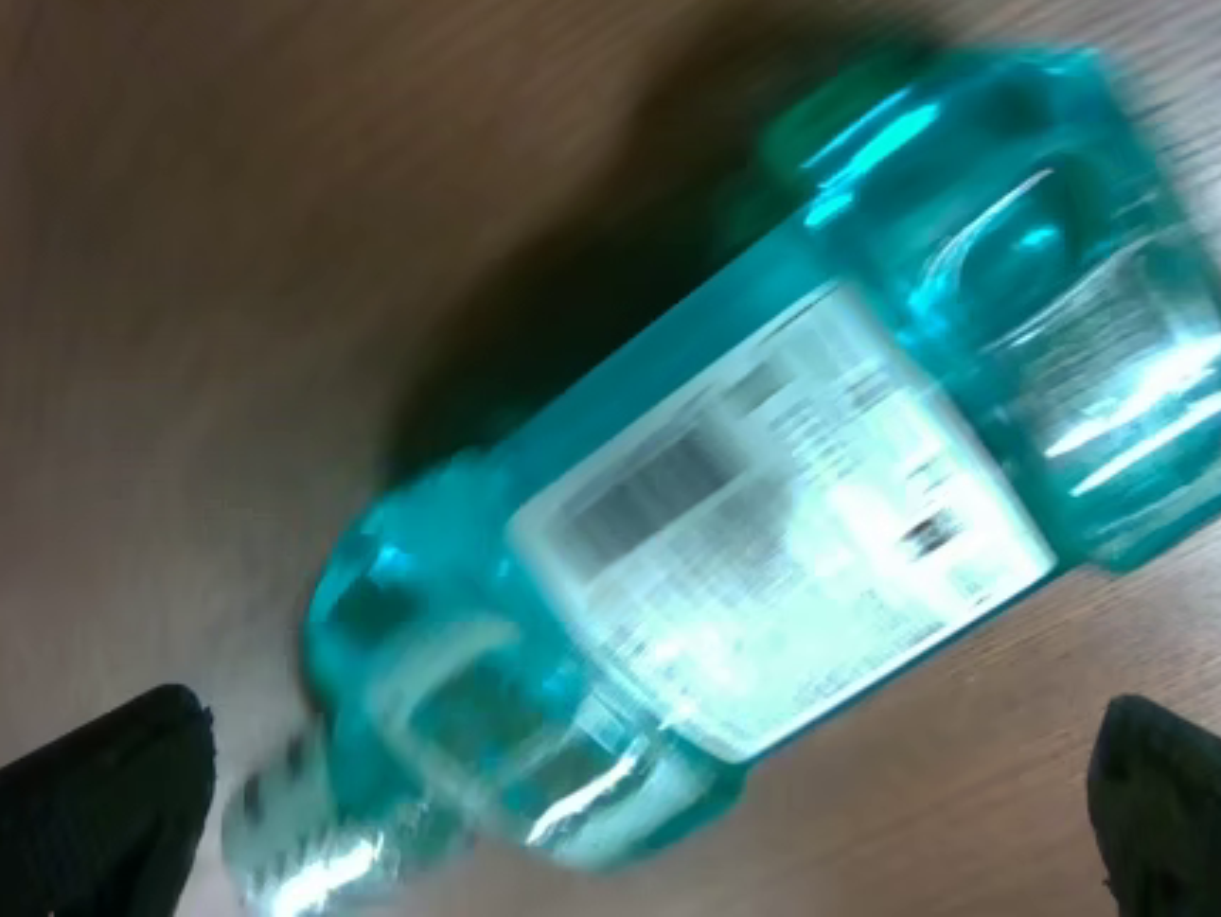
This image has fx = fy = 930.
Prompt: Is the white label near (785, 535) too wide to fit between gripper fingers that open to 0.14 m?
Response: no

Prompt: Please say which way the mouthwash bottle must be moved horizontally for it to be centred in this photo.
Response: left

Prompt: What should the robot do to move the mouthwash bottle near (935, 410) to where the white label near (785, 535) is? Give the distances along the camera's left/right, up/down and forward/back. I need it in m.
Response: 0.019 left, 0.016 down and 0.003 forward

